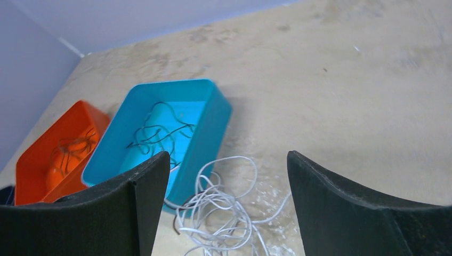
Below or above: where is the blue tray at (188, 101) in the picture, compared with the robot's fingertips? The blue tray at (188, 101) appears above the robot's fingertips in the picture.
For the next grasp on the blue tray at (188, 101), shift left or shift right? Left, as far as I can tell.
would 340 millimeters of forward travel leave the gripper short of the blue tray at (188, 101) No
